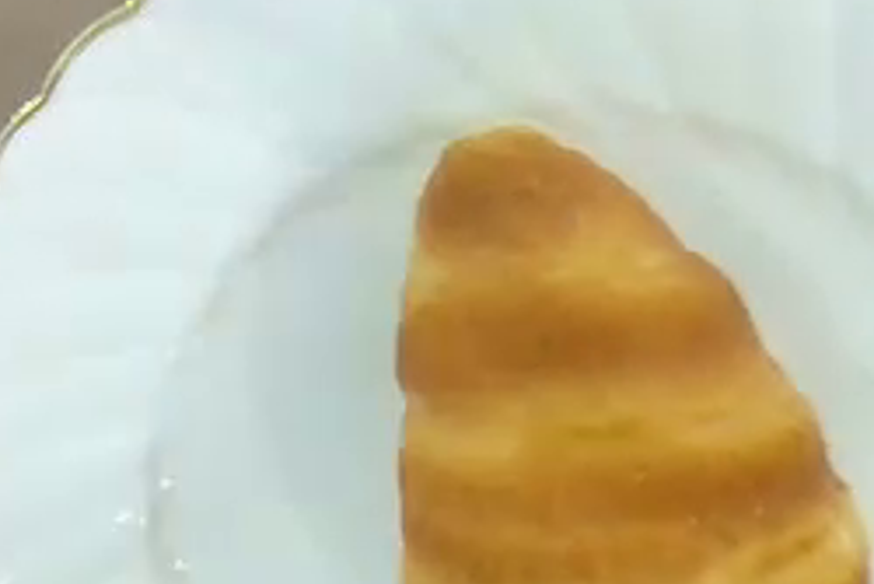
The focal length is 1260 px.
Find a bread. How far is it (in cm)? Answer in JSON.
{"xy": [627, 519], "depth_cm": 16.3}
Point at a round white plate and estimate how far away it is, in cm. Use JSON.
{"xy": [162, 396], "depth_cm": 19.9}
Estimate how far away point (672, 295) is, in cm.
16.6
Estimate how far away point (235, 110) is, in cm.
17.8
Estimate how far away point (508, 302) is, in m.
0.164
